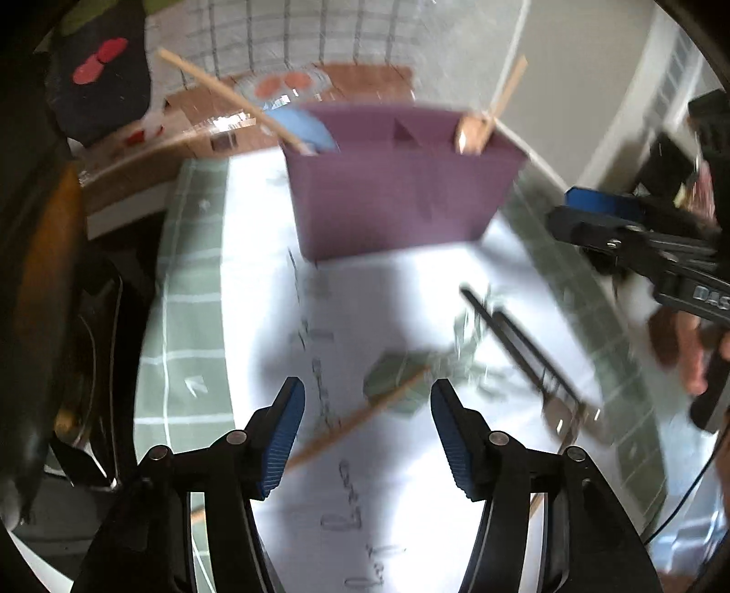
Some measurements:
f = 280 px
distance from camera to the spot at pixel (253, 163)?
29.0 centimetres
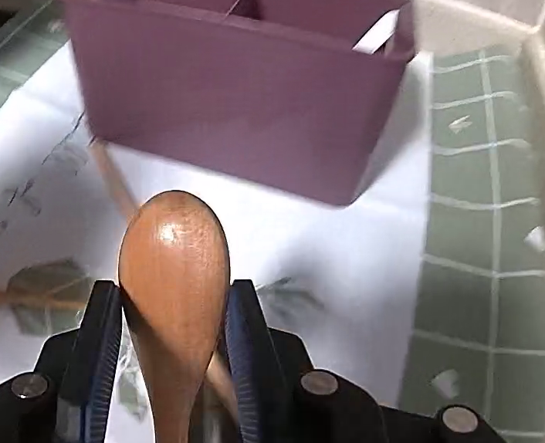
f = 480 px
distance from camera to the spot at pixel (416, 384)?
22.1 centimetres
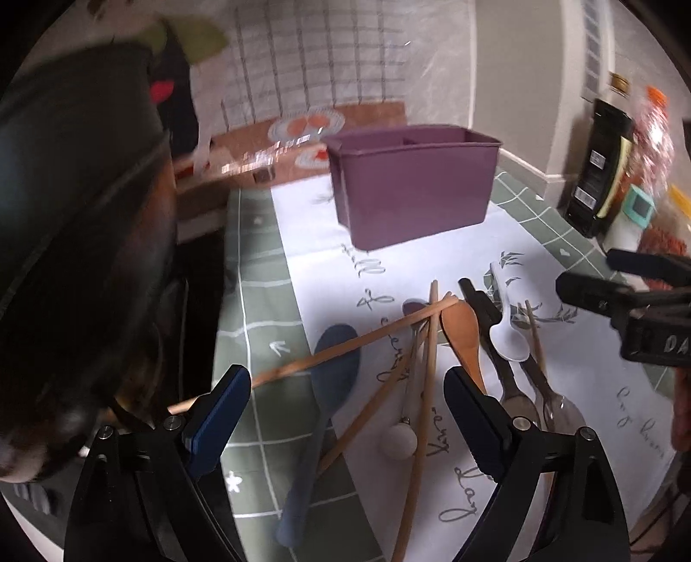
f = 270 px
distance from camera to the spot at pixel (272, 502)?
11.5 centimetres
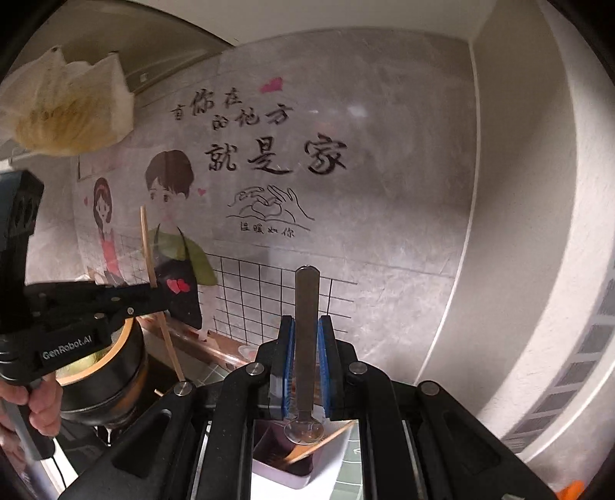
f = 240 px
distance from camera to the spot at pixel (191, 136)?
34.5 centimetres
